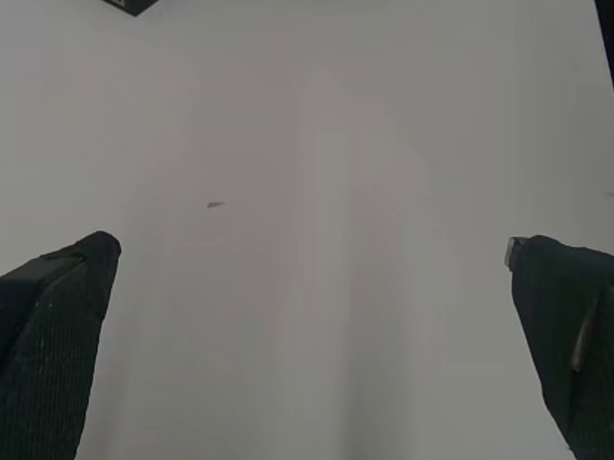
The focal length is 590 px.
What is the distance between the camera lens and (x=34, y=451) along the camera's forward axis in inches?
2.66

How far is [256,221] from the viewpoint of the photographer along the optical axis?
21.8 centimetres

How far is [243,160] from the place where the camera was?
23.3 centimetres

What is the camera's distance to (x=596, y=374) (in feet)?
0.252

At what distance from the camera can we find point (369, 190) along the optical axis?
0.743ft

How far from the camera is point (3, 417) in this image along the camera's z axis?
2.41 inches

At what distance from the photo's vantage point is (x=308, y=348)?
19.2cm

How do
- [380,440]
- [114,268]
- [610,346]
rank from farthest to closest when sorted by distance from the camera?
[380,440]
[114,268]
[610,346]

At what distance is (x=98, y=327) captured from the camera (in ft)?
0.306

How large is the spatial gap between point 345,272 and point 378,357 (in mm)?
32

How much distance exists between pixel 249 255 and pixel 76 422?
13.0 cm

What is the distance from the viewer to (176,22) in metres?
0.283

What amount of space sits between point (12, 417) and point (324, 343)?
0.449ft

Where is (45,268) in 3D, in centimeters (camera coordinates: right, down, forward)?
(-3.7, 0.6, 8.0)

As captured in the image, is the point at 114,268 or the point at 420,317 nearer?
the point at 114,268

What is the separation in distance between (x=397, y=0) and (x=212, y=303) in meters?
0.187

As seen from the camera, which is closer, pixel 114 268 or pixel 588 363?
pixel 588 363

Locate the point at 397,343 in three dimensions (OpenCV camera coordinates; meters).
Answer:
(0.029, 0.037, 0.194)

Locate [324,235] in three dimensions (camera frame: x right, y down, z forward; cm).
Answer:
(0.6, 0.2, 21.5)

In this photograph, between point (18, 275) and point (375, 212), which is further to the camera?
point (375, 212)

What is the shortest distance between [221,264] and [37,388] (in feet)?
0.455

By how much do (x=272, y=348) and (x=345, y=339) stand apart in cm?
2.4

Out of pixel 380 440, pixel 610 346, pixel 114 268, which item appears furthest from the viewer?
pixel 380 440
